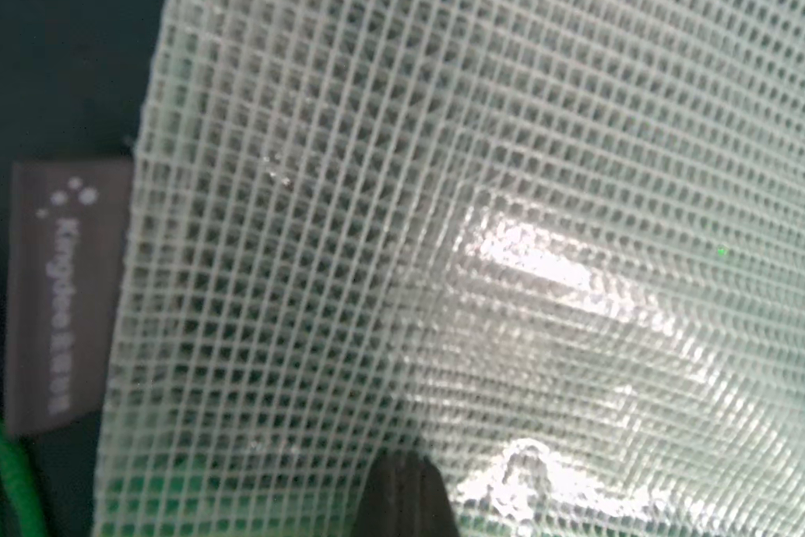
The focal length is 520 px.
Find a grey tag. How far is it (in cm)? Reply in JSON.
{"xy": [68, 198], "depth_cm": 6.9}
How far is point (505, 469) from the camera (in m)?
0.097
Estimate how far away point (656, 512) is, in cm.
10.7
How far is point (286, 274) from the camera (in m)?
0.080
